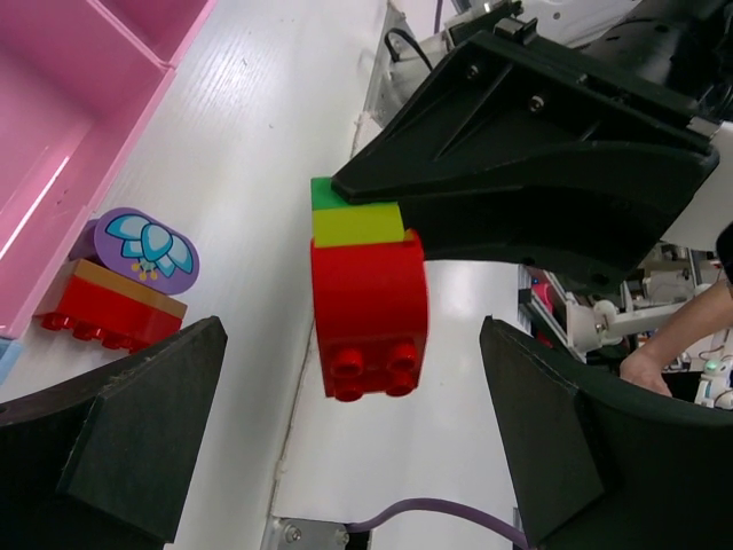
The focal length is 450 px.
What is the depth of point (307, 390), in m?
0.373
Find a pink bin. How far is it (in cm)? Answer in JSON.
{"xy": [87, 65], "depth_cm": 23.3}
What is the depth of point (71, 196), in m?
0.206
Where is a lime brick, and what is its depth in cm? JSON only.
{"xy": [370, 224], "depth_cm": 15.5}
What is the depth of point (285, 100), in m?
0.406
